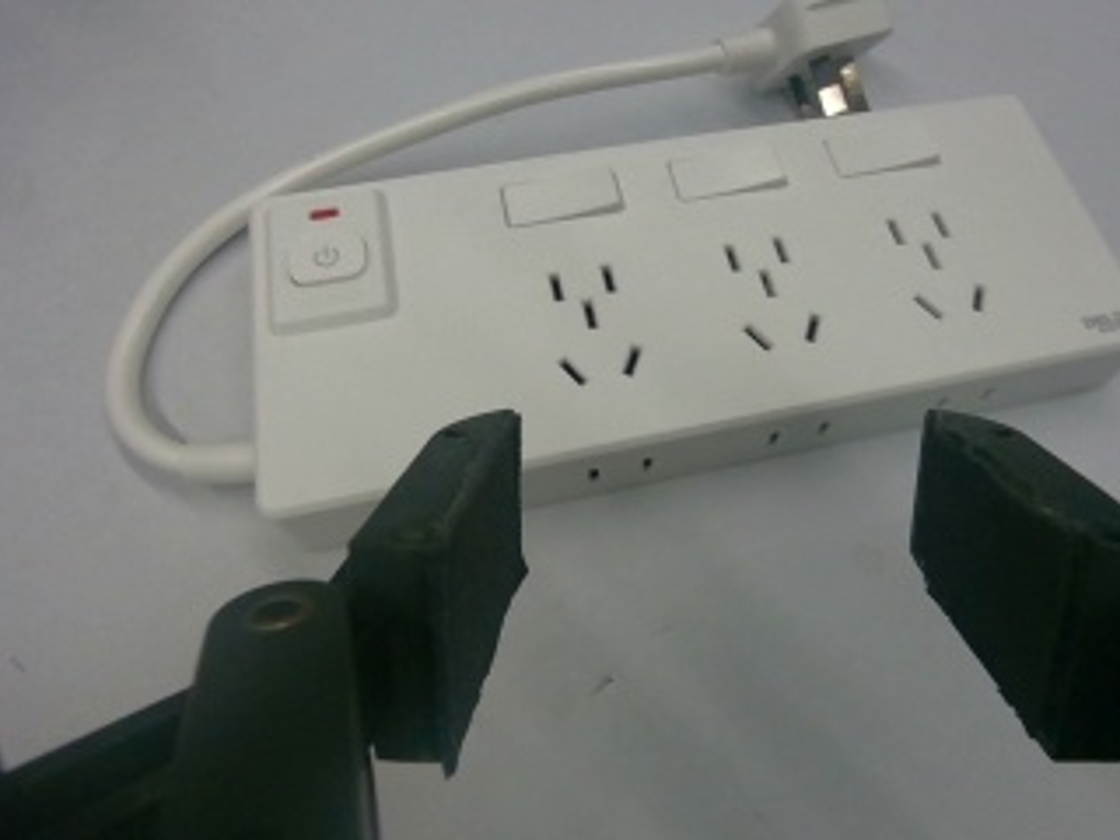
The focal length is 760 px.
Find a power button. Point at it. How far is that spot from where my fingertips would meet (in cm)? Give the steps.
Where the fingertips would meet: at (709, 463), depth ≈ 11.2 cm
Power button: at (327, 253), depth ≈ 18.0 cm
Ahead = object depth - fingertip depth = 18.0 - 11.2 = 6.8 cm
Right of the fingertips ≈ -8.5 cm
Down from the fingertips ≈ -4.6 cm
Straight-line distance = √(ahead² + right² + down²) = √(6.8² + (-8.5)² + (-4.6)²) = 11.8 cm
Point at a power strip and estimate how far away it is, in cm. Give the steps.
Position in the image: (719, 295)
Opposite edges: (257, 376), (1108, 248)
Size in the image = √((1108 - 257)² + (376 - 248)²) = 861 px
Real size ≈ 21.0 cm
Depth = focal length · real size / size in the image = 760 · 21.0 / 861 = 18.5 cm
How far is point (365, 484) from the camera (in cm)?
16.0
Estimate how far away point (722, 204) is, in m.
0.20
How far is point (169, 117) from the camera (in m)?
0.23
